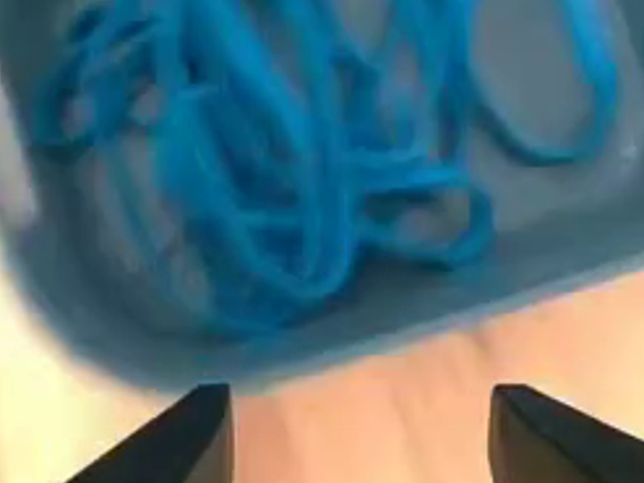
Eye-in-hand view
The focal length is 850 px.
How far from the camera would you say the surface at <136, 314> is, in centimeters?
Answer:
17.3 cm
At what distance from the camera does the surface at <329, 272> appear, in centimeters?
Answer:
16.5 cm
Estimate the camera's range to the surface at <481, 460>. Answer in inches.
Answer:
7.5 in
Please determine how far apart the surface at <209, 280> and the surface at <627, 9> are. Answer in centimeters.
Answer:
11.6 cm
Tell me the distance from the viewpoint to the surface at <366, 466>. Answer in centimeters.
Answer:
18.6 cm
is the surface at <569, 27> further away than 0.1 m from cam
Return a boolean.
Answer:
True
